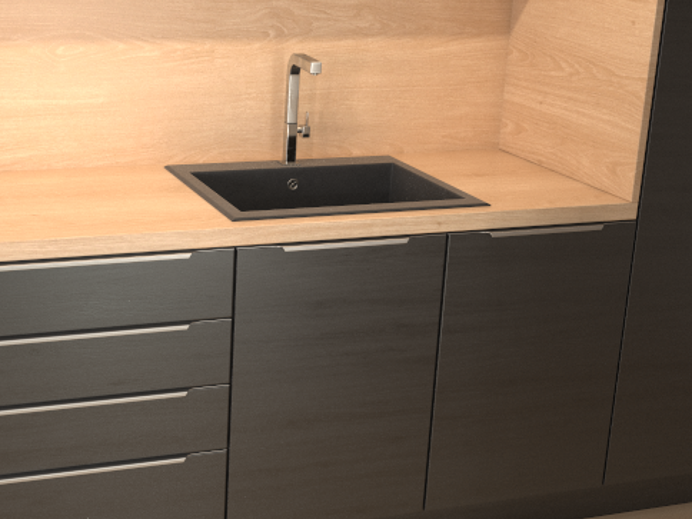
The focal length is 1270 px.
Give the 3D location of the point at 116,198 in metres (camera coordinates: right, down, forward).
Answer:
(-0.51, -0.14, 2.81)

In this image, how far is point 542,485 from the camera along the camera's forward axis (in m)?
3.19

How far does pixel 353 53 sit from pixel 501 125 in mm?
498

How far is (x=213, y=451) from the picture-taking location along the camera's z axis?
9.11 ft

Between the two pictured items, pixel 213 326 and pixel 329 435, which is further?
pixel 329 435

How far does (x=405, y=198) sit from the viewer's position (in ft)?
10.6

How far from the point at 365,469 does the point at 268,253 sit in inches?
23.7

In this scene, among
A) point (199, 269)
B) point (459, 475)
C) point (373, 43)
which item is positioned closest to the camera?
point (199, 269)

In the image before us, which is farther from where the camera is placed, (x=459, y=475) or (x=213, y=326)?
(x=459, y=475)

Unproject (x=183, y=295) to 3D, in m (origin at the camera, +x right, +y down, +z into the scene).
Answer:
(-0.34, 0.07, 2.64)

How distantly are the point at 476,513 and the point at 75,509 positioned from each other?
1040 millimetres

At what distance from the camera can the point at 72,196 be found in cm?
280

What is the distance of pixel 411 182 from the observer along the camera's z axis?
3.20m

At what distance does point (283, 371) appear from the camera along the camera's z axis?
279 centimetres

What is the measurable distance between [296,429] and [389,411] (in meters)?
0.23

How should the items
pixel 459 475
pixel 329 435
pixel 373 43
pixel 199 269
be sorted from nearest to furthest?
pixel 199 269
pixel 329 435
pixel 459 475
pixel 373 43

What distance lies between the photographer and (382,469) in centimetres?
298

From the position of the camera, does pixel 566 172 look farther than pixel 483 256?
Yes

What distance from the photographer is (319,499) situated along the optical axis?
2.93m

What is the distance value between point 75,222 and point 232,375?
1.57ft

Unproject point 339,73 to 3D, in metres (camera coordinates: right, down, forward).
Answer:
(-0.02, -0.48, 3.29)

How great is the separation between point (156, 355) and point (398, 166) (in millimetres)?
918

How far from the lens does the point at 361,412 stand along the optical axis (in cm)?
290
